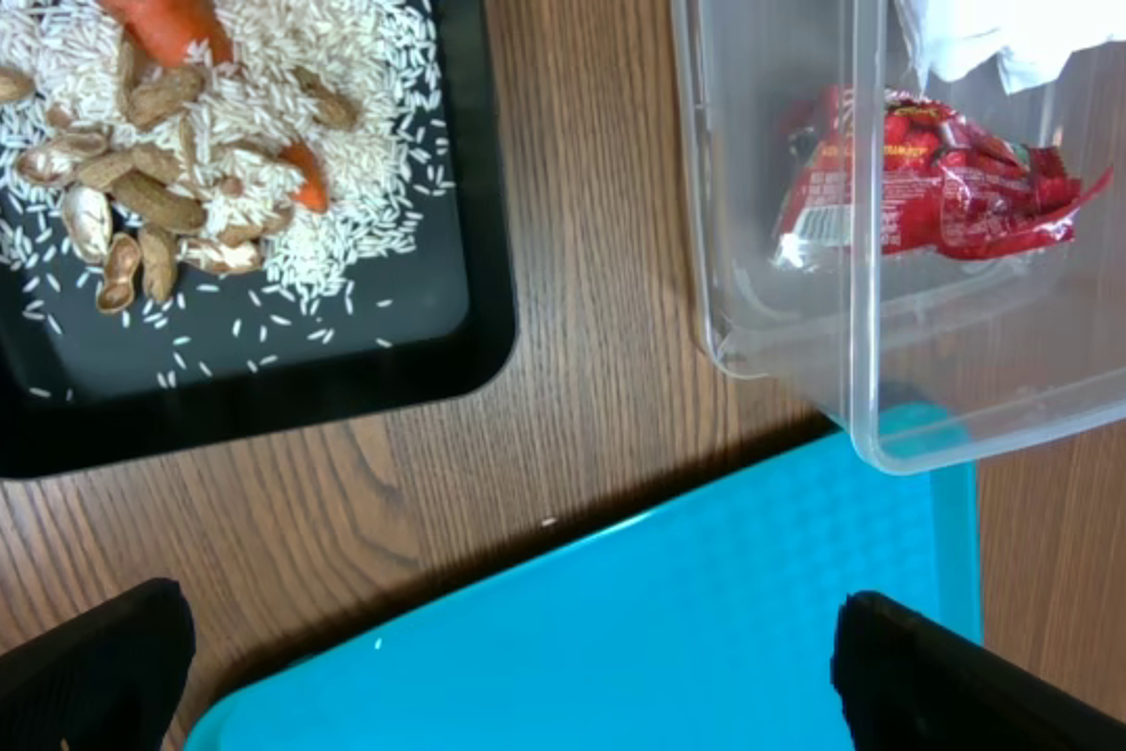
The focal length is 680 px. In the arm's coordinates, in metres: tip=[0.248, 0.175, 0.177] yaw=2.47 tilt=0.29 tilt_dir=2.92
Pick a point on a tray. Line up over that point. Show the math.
Tray: at (38, 403)
Going straight down, the gripper lands at: (392, 313)
Error right in the image ≈ -0.129 m
Error up in the image ≈ -0.027 m
Image right, in the arm's axes = (cos(yaw), sin(yaw)) = (cos(2.47), sin(2.47)) = (-0.783, 0.622)
Image up, in the arm's axes = (-sin(yaw), cos(yaw)) = (-0.622, -0.783)
Move = error right × image right + error up × image up = -0.129 × (-0.783, 0.622) + (-0.027) × (-0.622, -0.783) = (0.118, -0.059) m
Target = tip + move = (0.248, 0.175) + (0.118, -0.059) = (0.366, 0.116) m
Distance to move = √(0.118² + (-0.059)²) = 0.132 m
Lined up before moving (within 0.02 m)? 0.132 ≥ 0.02, so no
